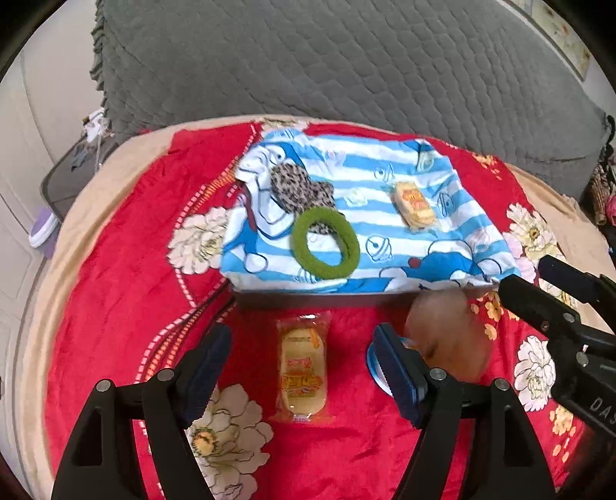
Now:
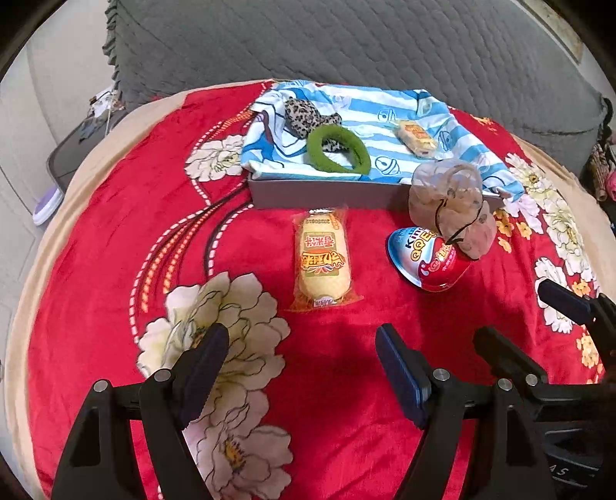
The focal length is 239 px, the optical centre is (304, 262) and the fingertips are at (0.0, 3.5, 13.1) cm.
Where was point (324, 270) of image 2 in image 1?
[302, 392]
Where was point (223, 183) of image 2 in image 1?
[207, 279]
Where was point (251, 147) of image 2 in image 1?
[233, 246]
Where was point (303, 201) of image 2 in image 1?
[286, 305]
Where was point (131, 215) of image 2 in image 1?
[120, 304]
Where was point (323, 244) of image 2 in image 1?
[302, 366]
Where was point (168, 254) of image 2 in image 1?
[160, 361]
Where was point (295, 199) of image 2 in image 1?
[279, 303]
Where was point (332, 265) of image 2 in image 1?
[310, 387]
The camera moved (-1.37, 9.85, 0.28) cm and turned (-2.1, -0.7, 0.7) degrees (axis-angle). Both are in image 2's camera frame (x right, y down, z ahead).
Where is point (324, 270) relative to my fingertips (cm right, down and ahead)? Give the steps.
In image 1: (302, 392)
Lens distortion: too large to triangulate
Depth by eye ≈ 18.4 cm
Right of the camera = (x - centre x) × depth / focal length = (324 - 304) × 18.4 / 239 = 1.5 cm
Down from the camera = (y - centre y) × depth / focal length = (270 - 262) × 18.4 / 239 = 0.6 cm
From the fingertips = (right, down, depth) - fingertips = (1.5, 0.6, 18.4) - (0.0, 3.5, 13.1) = (1.5, -2.9, 5.3) cm
Would the fingertips close on that exact spot? no
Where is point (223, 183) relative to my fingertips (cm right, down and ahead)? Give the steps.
In image 1: (207, 279)
Lens distortion: too large to triangulate
Depth by eye ≈ 24.4 cm
Right of the camera ≈ -9.0 cm
Down from the camera ≈ -8.8 cm
From the fingertips = (right, down, depth) - fingertips = (-9.0, -8.8, 24.4) - (0.0, 3.5, 13.1) = (-9.0, -12.3, 11.3) cm
Would the fingertips close on that exact spot? no
